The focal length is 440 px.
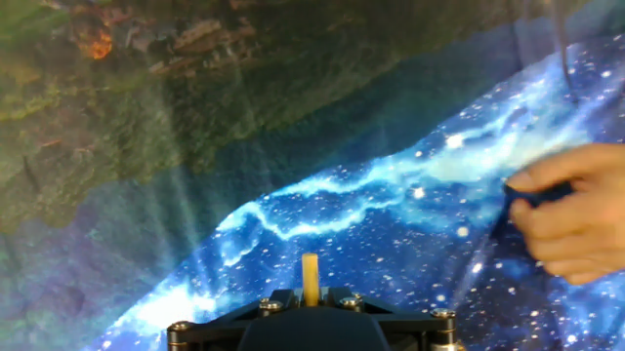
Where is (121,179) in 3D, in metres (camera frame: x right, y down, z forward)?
(-0.155, -0.002, 0.353)

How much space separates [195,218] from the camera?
1.180ft

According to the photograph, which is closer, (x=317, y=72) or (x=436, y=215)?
(x=317, y=72)

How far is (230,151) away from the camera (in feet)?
1.150

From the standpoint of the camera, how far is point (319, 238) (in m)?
0.366

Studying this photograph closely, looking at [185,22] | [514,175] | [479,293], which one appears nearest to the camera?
[185,22]

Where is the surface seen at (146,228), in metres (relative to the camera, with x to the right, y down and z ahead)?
(-0.138, 0.038, 0.361)

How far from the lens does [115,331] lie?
378mm

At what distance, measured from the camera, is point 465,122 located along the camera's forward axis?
35.0 centimetres

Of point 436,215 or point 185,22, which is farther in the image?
point 436,215

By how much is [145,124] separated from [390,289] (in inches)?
9.50

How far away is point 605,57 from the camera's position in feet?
1.115

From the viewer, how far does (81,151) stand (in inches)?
13.69

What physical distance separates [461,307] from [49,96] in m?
0.376

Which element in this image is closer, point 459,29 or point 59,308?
point 459,29

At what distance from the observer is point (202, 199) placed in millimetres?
357

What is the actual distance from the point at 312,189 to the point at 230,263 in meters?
0.093

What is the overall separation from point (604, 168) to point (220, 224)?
0.946 ft

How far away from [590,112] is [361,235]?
203 mm

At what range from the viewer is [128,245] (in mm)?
363

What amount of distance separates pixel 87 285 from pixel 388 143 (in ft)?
0.902

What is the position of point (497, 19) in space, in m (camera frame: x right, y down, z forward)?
(0.139, -0.125, 0.339)

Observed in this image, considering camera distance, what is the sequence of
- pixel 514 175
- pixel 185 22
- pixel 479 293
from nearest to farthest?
1. pixel 185 22
2. pixel 514 175
3. pixel 479 293
